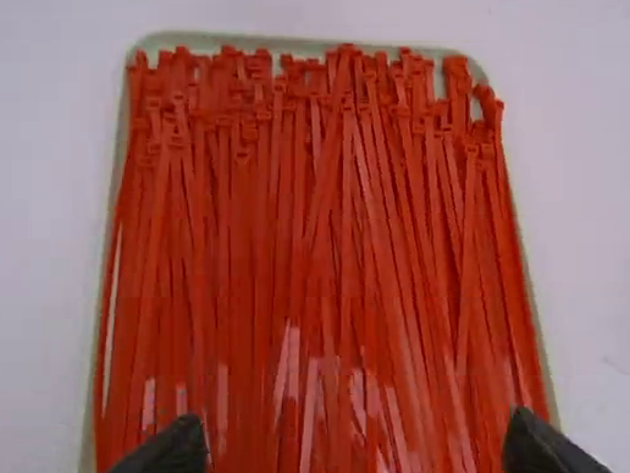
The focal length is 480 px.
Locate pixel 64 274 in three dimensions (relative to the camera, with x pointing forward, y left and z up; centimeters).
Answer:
(28.3, 14.3, -2.2)

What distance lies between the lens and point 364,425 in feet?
0.833

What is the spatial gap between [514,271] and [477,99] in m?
0.142

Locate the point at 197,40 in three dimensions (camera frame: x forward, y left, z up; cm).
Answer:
(35.4, 8.3, 13.9)

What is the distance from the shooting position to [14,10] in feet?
1.172

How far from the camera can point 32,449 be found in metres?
0.246

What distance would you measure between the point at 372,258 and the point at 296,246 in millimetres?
48

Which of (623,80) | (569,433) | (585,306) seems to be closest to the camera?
(569,433)

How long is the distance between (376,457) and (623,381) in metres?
0.174

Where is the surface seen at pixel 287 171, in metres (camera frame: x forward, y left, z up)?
(0.307, 0.017, 0.041)

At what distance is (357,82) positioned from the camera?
0.346m

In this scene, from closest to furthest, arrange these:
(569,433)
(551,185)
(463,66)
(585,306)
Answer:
1. (569,433)
2. (585,306)
3. (551,185)
4. (463,66)

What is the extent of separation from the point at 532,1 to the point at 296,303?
1.162ft

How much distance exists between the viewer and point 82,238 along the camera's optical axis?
0.293 meters

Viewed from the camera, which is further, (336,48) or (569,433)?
(336,48)

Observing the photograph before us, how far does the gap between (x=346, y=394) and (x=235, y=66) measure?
0.235 metres

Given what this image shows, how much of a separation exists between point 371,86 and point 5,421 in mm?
296

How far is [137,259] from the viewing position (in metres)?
0.283

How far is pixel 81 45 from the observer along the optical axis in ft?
1.152

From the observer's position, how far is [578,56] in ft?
1.310

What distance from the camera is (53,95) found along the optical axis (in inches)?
13.06

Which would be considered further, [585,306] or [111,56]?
[111,56]
